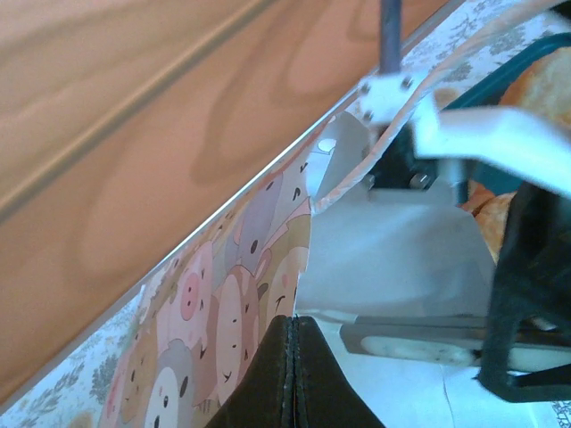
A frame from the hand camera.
> Need depth of pixel x=547, y=52 from the camera. Measure in inches. Roughly is fine. Write numbers in words.
Seventeen inches
> Let me check the distance from pixel x=517, y=207 to pixel x=78, y=81. Measure in inches. Roughly is fine. Write numbers in words.
Seventeen inches
> Need the closer of pixel x=183, y=78 and pixel x=517, y=207 to the camera.
Pixel x=517, y=207
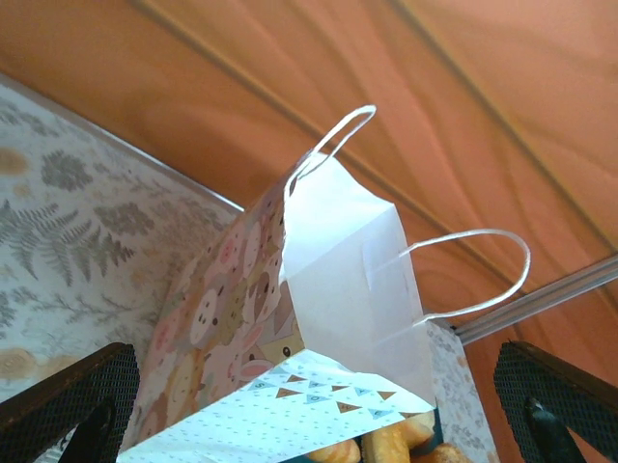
> Need depth of pixel x=146, y=273 from the camera. Measure in inches. Roughly is fine. Write numbers in words.
Eighteen inches
> Let me check the distance from pixel x=22, y=287 to pixel x=277, y=118. Measure in inches. Roughly is fine. Write numbers in words.
Fifteen inches
> Need the closer of pixel x=22, y=287 and pixel x=256, y=262 to the camera.
Pixel x=256, y=262
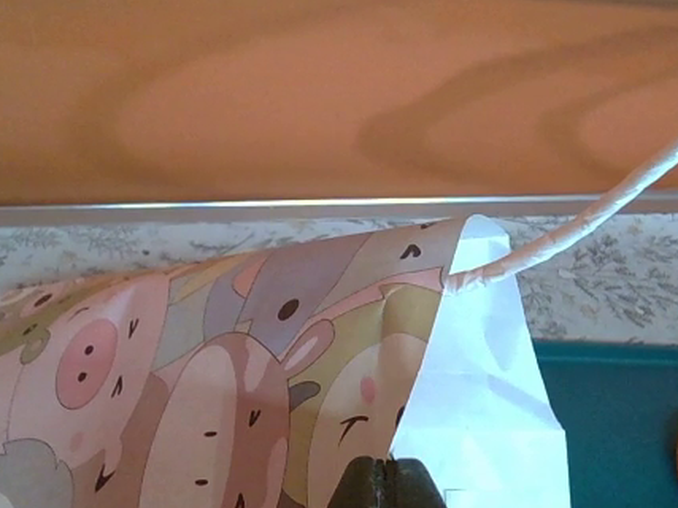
> Need depth of pixel x=659, y=142 from the camera. Measure in inches. Roughly is fine. Write numbers in words.
Twenty-three inches
> Let me check the distance from pixel x=96, y=197 to pixel x=54, y=504. Measure in inches. Roughly is fine. Write numbers in words.
Fifteen inches
> Need the closer of pixel x=75, y=113 and pixel x=54, y=504 to the camera.
Pixel x=54, y=504
